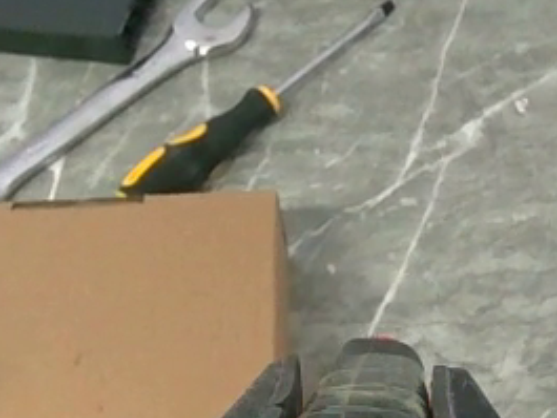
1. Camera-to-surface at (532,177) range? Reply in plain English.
Maybe 18.4 inches.
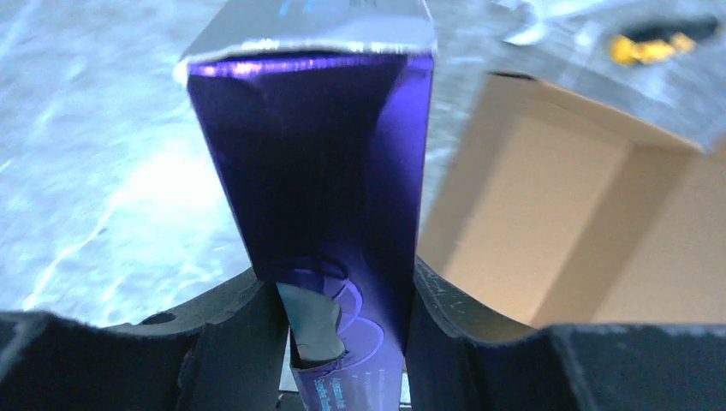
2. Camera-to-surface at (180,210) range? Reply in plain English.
Maybe 11.5 inches.
